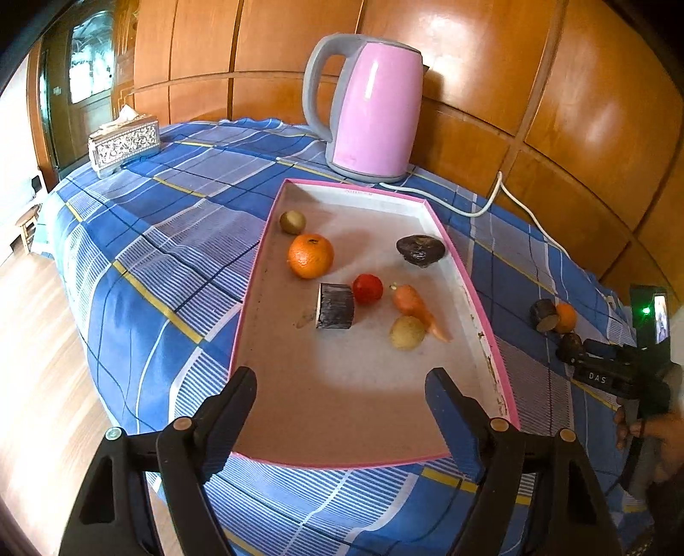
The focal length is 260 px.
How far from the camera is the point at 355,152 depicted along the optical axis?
1.180ft

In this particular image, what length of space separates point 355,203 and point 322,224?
0.063 metres

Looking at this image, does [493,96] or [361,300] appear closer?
[361,300]

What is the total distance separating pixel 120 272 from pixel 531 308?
1.537 feet

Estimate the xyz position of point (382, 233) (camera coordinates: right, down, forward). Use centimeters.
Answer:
(4.9, -7.5, 29.6)

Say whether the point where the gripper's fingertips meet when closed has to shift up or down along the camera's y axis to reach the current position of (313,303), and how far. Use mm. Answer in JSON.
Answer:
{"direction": "up", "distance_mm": 31}

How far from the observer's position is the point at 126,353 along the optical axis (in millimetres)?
175

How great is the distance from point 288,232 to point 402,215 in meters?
0.157

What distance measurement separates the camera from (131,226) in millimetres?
245

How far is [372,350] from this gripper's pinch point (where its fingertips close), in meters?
0.067

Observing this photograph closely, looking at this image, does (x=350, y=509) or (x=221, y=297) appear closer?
(x=350, y=509)

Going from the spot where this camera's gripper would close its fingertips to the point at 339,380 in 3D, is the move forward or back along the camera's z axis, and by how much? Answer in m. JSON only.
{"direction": "forward", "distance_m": 0.043}

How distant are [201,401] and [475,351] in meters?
0.217

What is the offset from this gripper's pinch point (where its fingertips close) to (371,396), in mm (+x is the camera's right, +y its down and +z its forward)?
(22, 32, 38)

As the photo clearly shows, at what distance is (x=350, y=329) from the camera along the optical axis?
0.202 m

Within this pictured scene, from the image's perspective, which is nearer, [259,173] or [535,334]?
[535,334]

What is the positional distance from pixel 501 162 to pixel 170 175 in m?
0.637

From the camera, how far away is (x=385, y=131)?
1.091ft

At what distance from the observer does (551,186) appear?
1.260ft

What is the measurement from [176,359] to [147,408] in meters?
0.060

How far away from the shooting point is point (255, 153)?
42.3 centimetres

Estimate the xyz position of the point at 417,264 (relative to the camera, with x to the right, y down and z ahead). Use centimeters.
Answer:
(7.8, -3.4, 25.5)

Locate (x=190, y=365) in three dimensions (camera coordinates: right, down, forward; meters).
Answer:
(-0.108, 0.048, 0.164)

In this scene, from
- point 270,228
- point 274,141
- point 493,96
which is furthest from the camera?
point 274,141

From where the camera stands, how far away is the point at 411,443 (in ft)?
0.493

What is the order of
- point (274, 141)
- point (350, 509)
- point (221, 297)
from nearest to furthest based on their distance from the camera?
point (350, 509) → point (221, 297) → point (274, 141)

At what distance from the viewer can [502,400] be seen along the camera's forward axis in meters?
0.156
